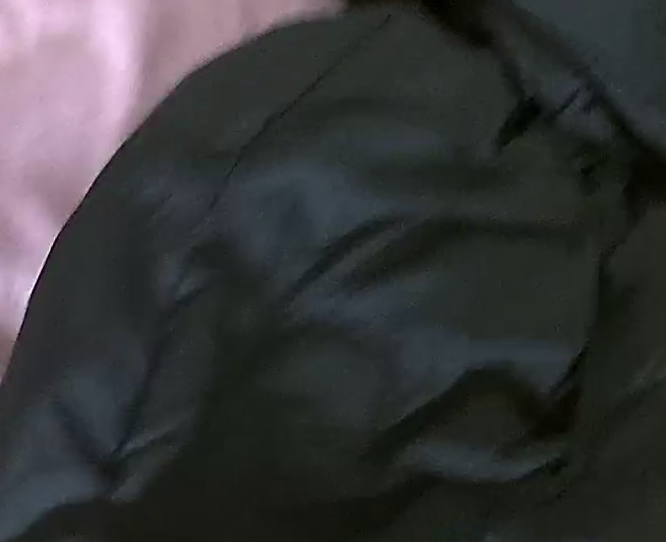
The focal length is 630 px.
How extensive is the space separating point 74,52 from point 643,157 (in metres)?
0.237

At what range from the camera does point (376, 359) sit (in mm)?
152

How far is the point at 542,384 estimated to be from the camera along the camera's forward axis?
0.170 meters

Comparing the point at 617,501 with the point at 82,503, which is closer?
the point at 82,503

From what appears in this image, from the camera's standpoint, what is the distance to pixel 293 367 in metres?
0.145

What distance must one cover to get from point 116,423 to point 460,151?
120 millimetres

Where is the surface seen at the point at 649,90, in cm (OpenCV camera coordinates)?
(15.4, -8.8, 26.2)

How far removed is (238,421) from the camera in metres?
0.137

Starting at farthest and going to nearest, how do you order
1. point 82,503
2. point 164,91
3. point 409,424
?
1. point 164,91
2. point 409,424
3. point 82,503

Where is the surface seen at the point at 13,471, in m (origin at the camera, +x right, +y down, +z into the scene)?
(-0.070, 0.044, 0.121)

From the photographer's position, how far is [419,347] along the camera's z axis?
0.156m

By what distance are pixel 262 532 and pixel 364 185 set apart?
8.9 centimetres

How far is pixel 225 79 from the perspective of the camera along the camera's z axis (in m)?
0.170

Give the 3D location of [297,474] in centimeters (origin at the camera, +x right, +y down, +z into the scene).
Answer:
(-0.7, 4.5, 13.7)

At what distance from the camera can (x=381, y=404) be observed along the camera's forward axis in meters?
0.149

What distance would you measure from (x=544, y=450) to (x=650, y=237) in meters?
0.102

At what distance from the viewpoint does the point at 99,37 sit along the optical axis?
0.188 meters

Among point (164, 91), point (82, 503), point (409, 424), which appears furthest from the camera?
point (164, 91)

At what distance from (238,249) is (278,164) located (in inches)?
1.00

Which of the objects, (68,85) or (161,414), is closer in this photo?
(161,414)

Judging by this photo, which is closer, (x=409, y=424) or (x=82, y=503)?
(x=82, y=503)

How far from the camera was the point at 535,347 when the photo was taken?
6.72 inches

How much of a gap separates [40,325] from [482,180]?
126 millimetres
